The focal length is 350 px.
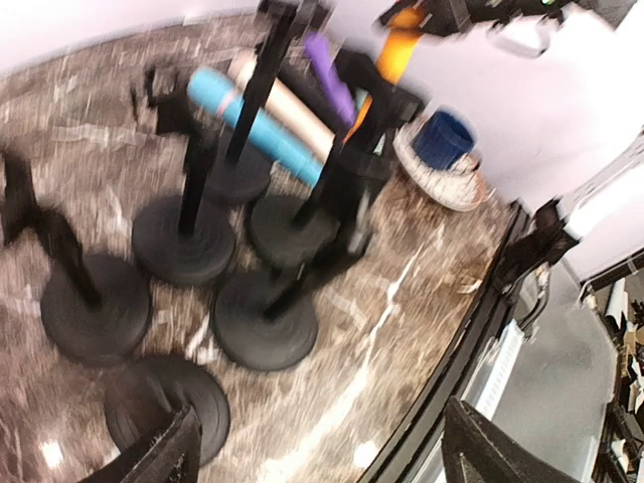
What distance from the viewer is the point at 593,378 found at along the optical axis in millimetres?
550

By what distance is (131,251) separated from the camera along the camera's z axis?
316mm

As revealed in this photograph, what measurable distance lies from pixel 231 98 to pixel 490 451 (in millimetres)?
456

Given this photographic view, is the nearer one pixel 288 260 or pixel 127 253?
pixel 127 253

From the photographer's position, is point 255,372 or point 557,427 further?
point 557,427

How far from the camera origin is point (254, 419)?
0.959 feet

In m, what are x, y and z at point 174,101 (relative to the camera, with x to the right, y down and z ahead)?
(-0.085, -0.087, 0.187)

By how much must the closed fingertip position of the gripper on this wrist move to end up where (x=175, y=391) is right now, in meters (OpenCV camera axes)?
(-0.123, 0.076, 0.175)

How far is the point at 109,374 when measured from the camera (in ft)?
0.838

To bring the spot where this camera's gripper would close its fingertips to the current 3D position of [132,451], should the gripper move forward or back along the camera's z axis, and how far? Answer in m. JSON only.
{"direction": "back", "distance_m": 0.029}

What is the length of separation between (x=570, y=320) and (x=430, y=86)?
61.7 cm

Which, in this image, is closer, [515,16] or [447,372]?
[515,16]

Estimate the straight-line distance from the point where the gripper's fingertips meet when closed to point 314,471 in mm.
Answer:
257

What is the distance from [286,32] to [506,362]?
1.709ft

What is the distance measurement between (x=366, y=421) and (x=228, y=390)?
0.151 metres

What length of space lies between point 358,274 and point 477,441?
1.155 feet

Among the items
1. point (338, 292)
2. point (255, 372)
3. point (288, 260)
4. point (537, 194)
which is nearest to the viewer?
point (255, 372)

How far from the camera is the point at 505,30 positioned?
0.536 metres

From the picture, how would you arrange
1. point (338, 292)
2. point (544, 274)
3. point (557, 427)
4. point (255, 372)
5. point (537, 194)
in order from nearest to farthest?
point (255, 372) < point (338, 292) < point (557, 427) < point (544, 274) < point (537, 194)

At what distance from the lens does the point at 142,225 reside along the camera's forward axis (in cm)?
31.9

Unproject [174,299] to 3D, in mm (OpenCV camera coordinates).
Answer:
(-135, 55, 315)

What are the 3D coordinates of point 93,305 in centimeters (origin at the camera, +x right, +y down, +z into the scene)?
(-19.1, 5.4, 25.4)

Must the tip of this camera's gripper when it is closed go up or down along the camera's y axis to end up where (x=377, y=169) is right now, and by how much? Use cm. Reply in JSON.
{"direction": "up", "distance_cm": 9.6}

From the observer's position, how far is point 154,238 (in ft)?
1.041

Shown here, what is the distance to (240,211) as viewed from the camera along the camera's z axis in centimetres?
39.0

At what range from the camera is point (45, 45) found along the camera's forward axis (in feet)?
1.214

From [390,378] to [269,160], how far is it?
31.0cm
